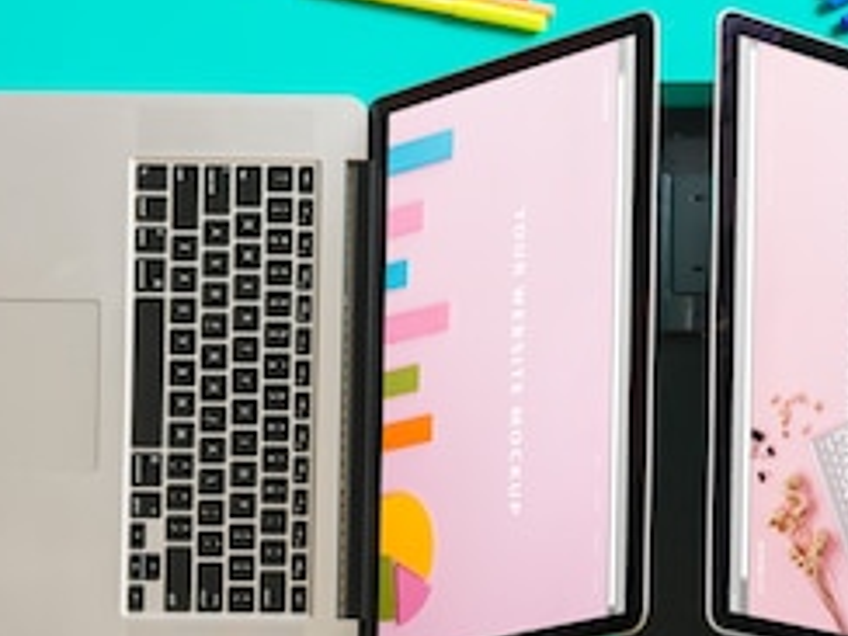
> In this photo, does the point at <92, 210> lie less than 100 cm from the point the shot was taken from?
no
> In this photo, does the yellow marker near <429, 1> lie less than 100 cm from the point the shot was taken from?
no
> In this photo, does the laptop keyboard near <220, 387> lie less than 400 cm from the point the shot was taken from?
yes
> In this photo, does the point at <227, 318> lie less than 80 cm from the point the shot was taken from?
no
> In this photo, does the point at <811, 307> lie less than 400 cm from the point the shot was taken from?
yes
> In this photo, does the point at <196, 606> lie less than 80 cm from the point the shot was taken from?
no
